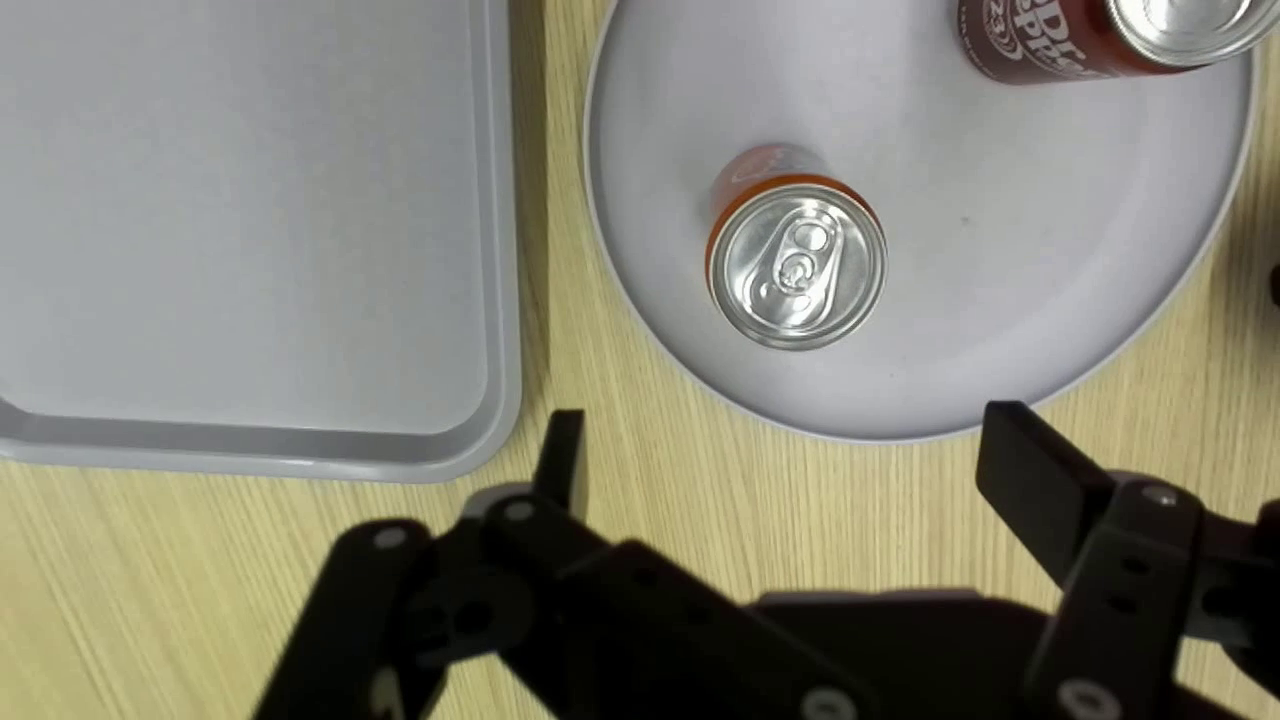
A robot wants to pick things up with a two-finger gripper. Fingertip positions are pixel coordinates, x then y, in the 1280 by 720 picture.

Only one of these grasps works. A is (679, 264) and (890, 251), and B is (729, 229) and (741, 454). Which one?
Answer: A

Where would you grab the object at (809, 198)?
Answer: [[687, 302], [889, 189]]

